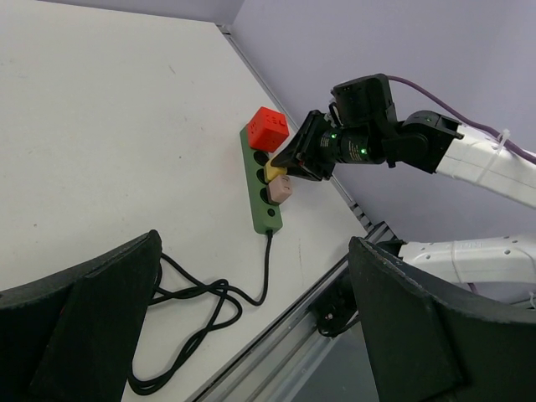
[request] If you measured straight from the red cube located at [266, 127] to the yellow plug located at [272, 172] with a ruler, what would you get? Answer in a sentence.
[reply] In the real scene, the red cube located at [266, 127] and the yellow plug located at [272, 172] are separated by 0.084 meters, point to point.
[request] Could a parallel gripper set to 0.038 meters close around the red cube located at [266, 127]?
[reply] no
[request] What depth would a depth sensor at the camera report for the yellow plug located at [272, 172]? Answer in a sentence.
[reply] The camera sees the yellow plug located at [272, 172] at a depth of 0.608 meters.
